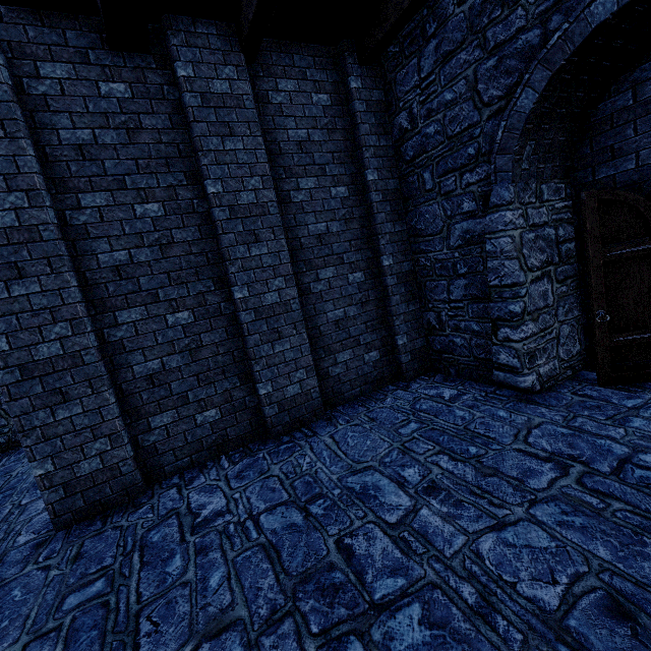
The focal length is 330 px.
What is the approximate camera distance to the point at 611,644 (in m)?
1.82

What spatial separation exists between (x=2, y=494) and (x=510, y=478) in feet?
24.2

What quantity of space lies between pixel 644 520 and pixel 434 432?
6.80 feet

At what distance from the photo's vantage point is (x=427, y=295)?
6082mm

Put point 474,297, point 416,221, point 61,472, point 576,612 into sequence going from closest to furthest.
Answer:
point 576,612, point 61,472, point 474,297, point 416,221

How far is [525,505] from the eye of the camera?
9.41 feet

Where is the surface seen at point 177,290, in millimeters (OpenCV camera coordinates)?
(-2078, -493, 4570)

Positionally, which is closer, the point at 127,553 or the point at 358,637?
the point at 358,637

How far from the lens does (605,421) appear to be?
3.78 m

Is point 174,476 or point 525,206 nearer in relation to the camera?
point 525,206

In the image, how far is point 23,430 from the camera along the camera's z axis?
374cm

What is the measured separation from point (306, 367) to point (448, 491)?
9.00ft

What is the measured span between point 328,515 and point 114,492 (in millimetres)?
2880

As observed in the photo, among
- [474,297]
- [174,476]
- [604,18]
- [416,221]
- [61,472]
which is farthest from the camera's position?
[416,221]

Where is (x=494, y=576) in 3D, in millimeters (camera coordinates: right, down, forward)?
(1207, 1787, 2320)

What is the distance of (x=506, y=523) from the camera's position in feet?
8.95

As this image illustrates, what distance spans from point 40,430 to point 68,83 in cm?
416

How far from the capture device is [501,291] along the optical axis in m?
4.50

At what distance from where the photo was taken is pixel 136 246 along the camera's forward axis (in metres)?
4.33

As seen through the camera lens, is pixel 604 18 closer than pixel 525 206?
Yes

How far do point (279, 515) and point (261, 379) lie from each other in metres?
2.00

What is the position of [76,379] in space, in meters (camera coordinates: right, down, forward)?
(-3.01, 0.66, 3.94)

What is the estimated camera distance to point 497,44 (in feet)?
13.0
